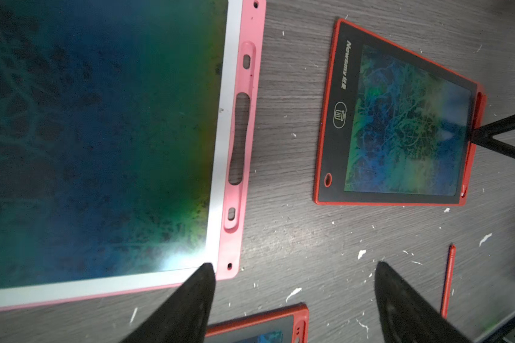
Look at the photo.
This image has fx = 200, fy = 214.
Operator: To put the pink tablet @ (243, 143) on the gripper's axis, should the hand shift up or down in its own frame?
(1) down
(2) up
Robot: (2)
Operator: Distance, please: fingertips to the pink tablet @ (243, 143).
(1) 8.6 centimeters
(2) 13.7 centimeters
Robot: (1)
